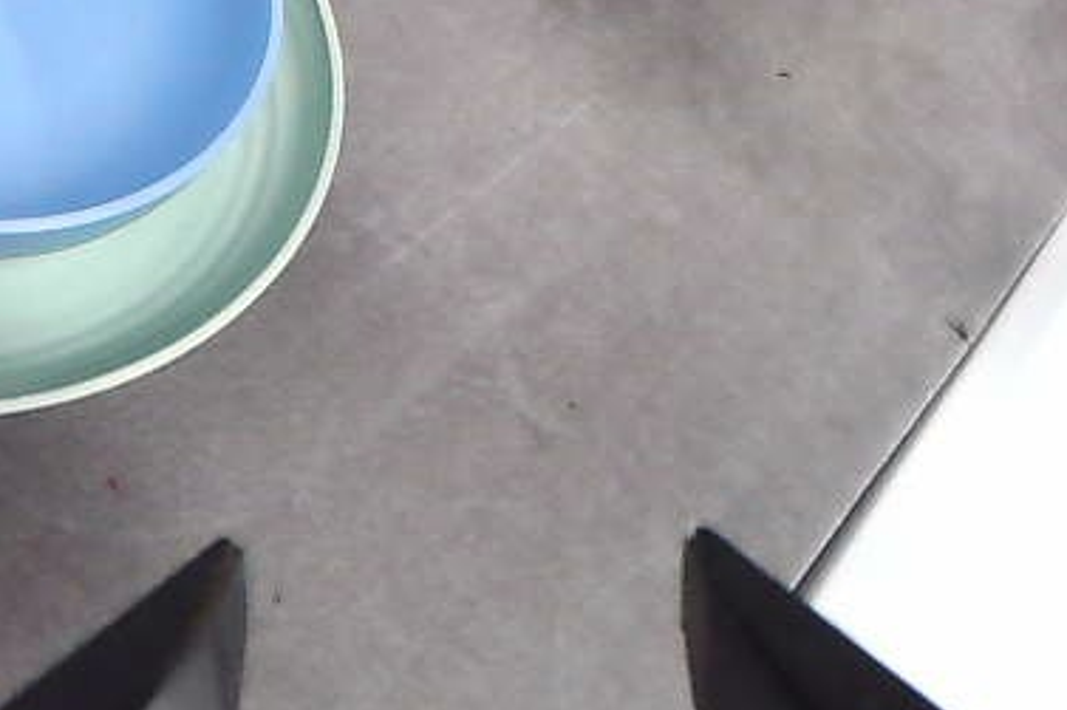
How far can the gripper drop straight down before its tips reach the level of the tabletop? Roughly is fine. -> around 194 millimetres
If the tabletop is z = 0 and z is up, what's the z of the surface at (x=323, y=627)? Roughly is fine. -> around 0 millimetres
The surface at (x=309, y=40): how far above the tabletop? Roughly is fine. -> around 21 millimetres
